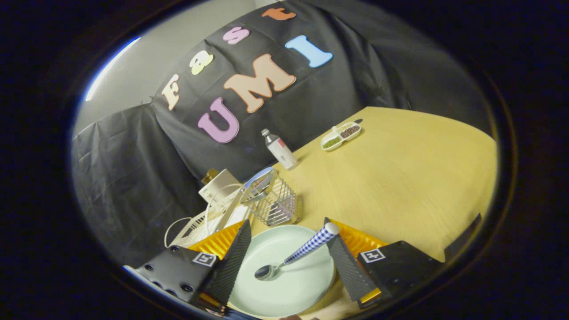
distance camera the spot at 376,203
(Unit: centimeters) Answer: 18.0
distance camera the spot at 229,261
(Unit: centimeters) Answer: 7.1
distance camera the spot at 242,105
(Unit: centimeters) Answer: 79.0
distance camera the spot at 391,173
(Unit: centimeters) Answer: 20.6
